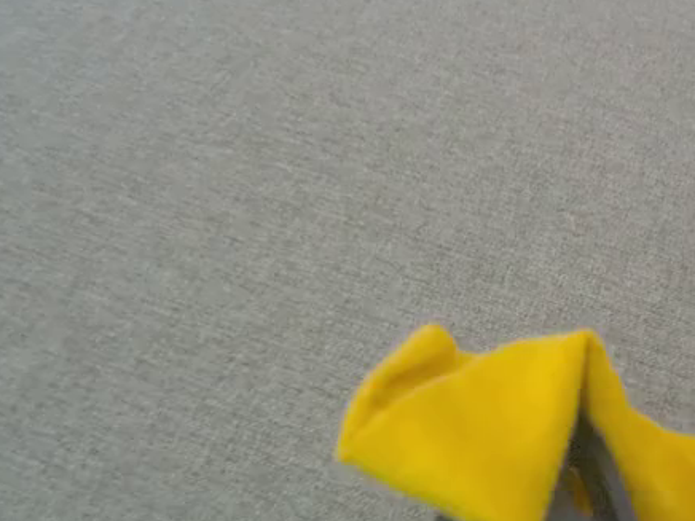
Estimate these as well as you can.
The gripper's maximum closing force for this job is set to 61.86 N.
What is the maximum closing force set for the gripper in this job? 61.86 N
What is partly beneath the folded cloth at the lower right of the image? A dark grey object
distance camera the spot at [26, 230]
Give it in mm. Format: JSON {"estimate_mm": 219}
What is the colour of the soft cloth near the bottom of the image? The cloth is yellow.
ok so the spot at [488, 438] and the point at [220, 313], which one is further away from the camera in this shot
Format: JSON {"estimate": "point at [220, 313]"}
In this picture, how far from the camera is the point at [499, 279]? Give it in mm. Format: JSON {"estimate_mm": 201}
Length of the straight line joining the point at [325, 206] and the spot at [488, 438]? Give it in mm. Format: JSON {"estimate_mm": 149}
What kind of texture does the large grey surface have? A woven, fabric-like texture
